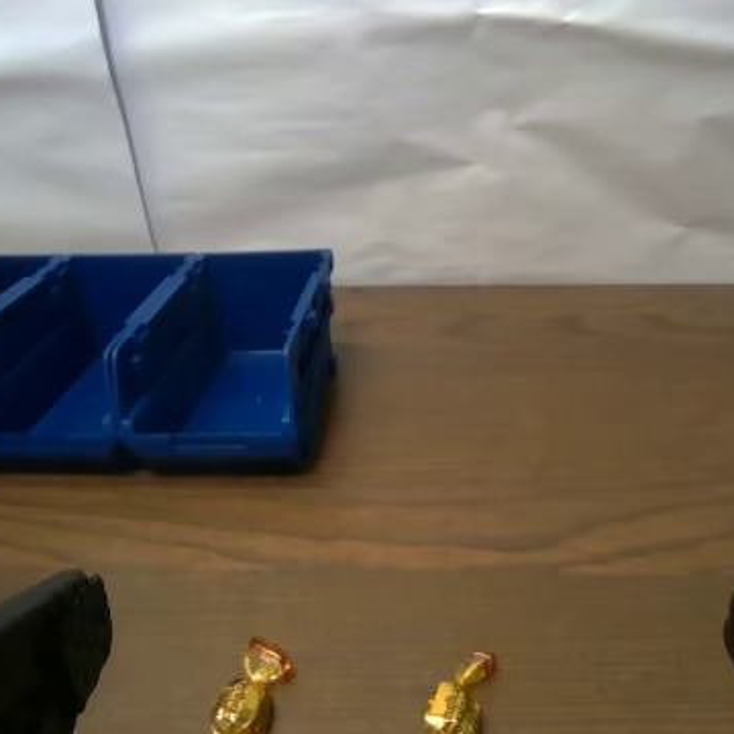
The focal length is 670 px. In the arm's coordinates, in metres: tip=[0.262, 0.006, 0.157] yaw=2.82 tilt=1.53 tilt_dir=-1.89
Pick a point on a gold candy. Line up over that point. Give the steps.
Gold candy: at (245, 706)
Where the gripper would land: below the image
Error right in the image: about -0.076 m
Error up in the image: about 0.081 m
Image right, in the arm's axes = (cos(yaw), sin(yaw)) = (cos(2.82), sin(2.82)) = (-0.949, 0.316)
Image up, in the arm's axes = (-sin(yaw), cos(yaw)) = (-0.316, -0.949)
Move = error right * image right + error up * image up = -0.076 * (-0.949, 0.316) + 0.081 * (-0.316, -0.949) = (0.047, -0.101) m
Target = tip + move = (0.262, 0.006) + (0.047, -0.101) = (0.309, -0.095) m
Length of the move = sqrt(0.047^2 + (-0.101)^2) = 0.111 m
Lined up before moving (within 0.02 m)? 0.111 >= 0.02, so no
